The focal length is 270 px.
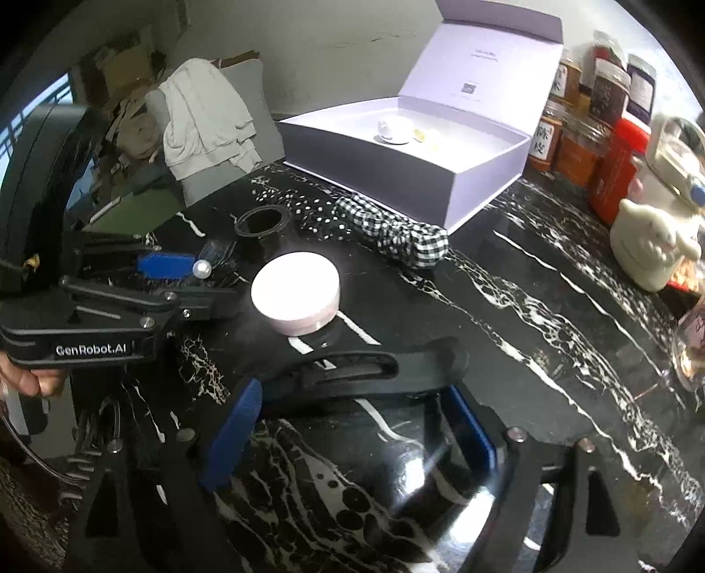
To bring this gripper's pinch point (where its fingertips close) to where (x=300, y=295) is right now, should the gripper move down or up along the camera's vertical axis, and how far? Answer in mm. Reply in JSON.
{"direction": "up", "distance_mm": 41}

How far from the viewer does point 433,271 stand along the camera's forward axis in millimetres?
181

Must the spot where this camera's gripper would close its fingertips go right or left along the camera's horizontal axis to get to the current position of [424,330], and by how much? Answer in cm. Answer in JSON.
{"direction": "right", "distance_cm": 4.2}

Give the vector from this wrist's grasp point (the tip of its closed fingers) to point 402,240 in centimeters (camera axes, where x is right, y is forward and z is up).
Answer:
(3.1, 3.3, 7.6)

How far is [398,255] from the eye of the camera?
172mm

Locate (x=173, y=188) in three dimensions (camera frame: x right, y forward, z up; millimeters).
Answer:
(-615, 734, 404)

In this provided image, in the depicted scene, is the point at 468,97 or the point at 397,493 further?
the point at 468,97

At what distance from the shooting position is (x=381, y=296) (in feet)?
0.556

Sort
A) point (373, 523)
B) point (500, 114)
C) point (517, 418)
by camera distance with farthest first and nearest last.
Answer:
point (500, 114) > point (517, 418) > point (373, 523)

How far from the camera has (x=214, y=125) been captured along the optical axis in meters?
0.650

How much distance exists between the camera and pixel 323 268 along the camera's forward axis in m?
0.155

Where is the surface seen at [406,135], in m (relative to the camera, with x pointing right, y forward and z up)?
(0.076, 0.307, 0.226)

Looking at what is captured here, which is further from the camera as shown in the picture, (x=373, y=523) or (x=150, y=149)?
(x=150, y=149)

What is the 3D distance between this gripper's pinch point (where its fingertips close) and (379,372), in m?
0.019

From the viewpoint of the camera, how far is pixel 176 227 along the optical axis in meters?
0.238

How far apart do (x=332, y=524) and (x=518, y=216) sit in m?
0.290

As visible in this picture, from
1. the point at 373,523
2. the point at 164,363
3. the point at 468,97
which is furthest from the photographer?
the point at 468,97

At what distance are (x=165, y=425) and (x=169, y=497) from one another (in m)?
0.099

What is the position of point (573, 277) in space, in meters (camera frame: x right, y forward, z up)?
(0.192, 0.174, 0.023)

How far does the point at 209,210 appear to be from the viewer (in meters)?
0.250

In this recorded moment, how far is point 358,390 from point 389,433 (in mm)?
31

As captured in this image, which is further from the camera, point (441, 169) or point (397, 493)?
point (441, 169)

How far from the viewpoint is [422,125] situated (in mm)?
347

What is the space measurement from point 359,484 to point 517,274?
0.177 metres

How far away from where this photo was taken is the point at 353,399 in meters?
0.131

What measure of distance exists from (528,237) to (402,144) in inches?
8.62

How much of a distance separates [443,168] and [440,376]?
0.446 feet
